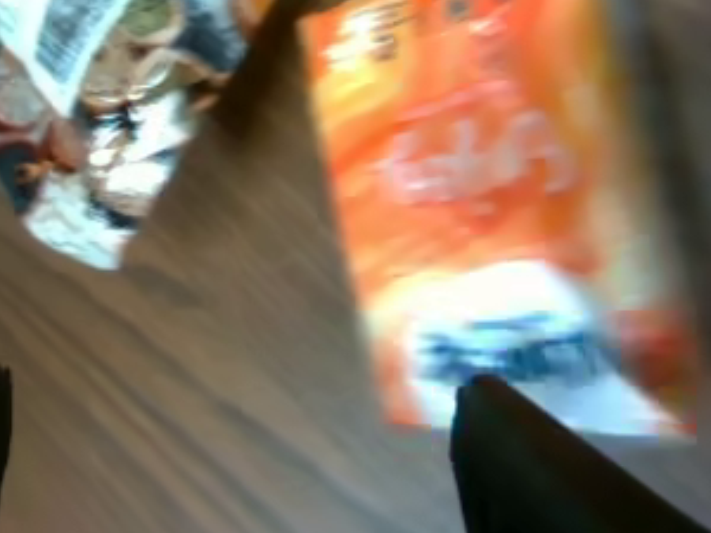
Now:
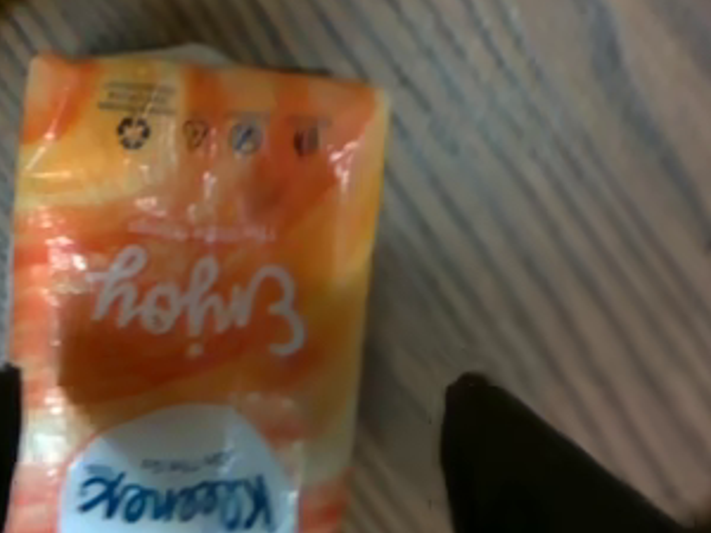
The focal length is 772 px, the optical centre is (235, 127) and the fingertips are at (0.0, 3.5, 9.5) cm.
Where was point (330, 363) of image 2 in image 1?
[599, 183]
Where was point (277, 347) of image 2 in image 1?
[551, 186]
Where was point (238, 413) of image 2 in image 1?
[541, 263]
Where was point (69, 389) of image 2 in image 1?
[390, 268]
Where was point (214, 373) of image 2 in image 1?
[506, 228]
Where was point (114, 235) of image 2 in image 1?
[387, 128]
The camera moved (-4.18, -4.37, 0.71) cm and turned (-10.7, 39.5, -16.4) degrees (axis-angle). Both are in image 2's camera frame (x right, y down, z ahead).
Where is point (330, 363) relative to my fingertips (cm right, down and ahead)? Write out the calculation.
Match in image 1: (599, 183)
Lens distortion: small
Without the rotation = (599, 183) rotated by (10.7, -39.5, 16.4) degrees = (37, 54)
Disparity in y = 54 − 363 = -309 px
Pixels from centre = 54 − 127 = -73 px
Depth = (focal length × move down − pixels from centre × move ahead) ÷ disparity = (772 × (-4.37) − (-73) × 0.71) ÷ (-309) = (-3373.64 − (-51.83)) ÷ (-309) = -3321.81 ÷ (-309) = 10.8 cm
Right of the camera = (x − centre x) × depth ÷ focal length = (330 − 235) × 10.8 ÷ 772 = 1.3 cm
Down from the camera = (y − centre y) × depth ÷ focal length = (363 − 127) × 10.8 ÷ 772 = 3.3 cm
Offset = (right, down, depth) − fingertips = (1.3, 3.3, 10.8) − (0.0, 3.5, 9.5) = (1.3, -0.2, 1.3) cm
Would the fingertips close on that exact spot? maybe
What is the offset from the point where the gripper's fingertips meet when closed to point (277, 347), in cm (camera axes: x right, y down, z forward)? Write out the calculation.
Match in image 1: (551, 186)
Lens distortion: small
Without the rotation = (551, 186) rotated by (10.7, -39.5, 16.4) degrees = (-6, 45)
Disparity in y = 45 − 347 = -302 px
Pixels from centre = 45 − 127 = -82 px
Depth = (focal length × move down − pixels from centre × move ahead) ÷ disparity = (772 × (-4.37) − (-82) × 0.71) ÷ (-302) = (-3373.64 − (-58.22)) ÷ (-302) = -3315.42 ÷ (-302) = 11.0 cm
Right of the camera = (x − centre x) × depth ÷ focal length = (277 − 235) × 11.0 ÷ 772 = 0.6 cm
Down from the camera = (y − centre y) × depth ÷ focal length = (347 − 127) × 11.0 ÷ 772 = 3.1 cm
Offset = (right, down, depth) − fingertips = (0.6, 3.1, 11.0) − (0.0, 3.5, 9.5) = (0.6, -0.4, 1.5) cm
Would the fingertips close on that exact spot? no
